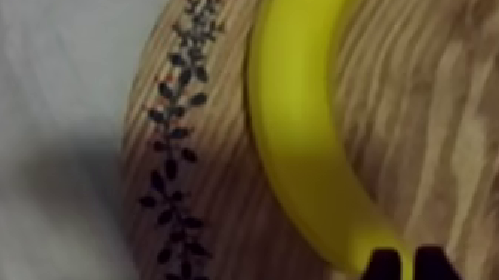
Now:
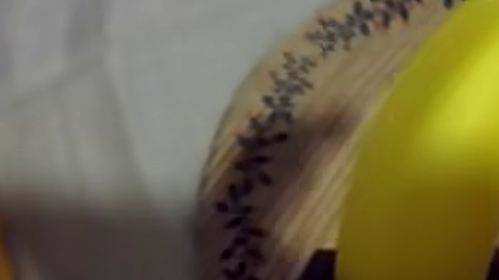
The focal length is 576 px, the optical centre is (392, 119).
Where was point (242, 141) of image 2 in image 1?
[153, 115]
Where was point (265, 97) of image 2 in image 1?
[171, 54]
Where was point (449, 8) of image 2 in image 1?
out of view
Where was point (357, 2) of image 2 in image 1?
out of view
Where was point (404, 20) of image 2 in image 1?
out of view
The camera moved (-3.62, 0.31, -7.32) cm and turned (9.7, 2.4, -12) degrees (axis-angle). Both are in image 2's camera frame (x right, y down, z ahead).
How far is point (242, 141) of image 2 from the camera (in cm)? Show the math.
Match in image 1: (153, 115)
Lens distortion: too large to triangulate
Depth ≈ 31.6 cm
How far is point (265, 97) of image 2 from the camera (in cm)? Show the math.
Match in image 1: (171, 54)
Lens distortion: too large to triangulate
Depth ≈ 32.4 cm
